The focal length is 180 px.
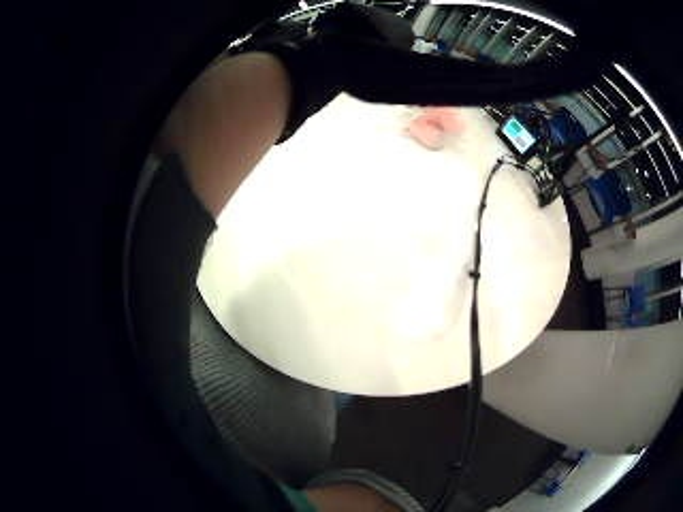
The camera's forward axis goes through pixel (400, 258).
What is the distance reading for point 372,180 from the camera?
9.80 inches

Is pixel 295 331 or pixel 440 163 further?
pixel 440 163

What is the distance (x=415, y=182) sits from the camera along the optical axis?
0.26 m

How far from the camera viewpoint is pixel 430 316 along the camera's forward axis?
0.21m

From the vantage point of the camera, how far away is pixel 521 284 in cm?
24.6

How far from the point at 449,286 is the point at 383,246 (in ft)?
0.34

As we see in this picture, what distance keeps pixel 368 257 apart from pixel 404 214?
0.08 m

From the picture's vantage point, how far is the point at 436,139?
0.933 feet

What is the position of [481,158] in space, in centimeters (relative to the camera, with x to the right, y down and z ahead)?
(16.7, -20.6, 30.0)

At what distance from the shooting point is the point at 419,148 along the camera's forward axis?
0.902 feet

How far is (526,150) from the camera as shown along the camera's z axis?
342 millimetres

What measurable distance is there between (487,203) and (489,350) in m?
0.24

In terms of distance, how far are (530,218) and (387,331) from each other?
346mm

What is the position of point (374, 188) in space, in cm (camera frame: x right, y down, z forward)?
(-3.8, -10.3, 24.5)

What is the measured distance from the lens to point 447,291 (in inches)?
8.88

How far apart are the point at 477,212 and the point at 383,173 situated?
0.16 meters

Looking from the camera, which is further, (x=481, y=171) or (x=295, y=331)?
(x=481, y=171)

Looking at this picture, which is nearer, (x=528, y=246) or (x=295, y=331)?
(x=295, y=331)

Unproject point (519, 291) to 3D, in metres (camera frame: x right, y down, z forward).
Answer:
(0.197, 0.055, 0.243)

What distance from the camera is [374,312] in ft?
0.69

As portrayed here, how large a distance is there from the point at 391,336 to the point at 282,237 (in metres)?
0.21
